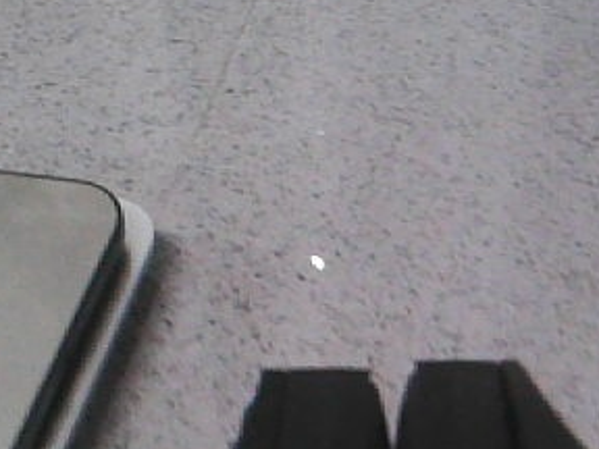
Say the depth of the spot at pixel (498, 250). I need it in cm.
38.3 centimetres
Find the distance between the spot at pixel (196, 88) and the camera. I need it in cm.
45.4 centimetres
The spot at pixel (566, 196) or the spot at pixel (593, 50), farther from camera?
The spot at pixel (593, 50)
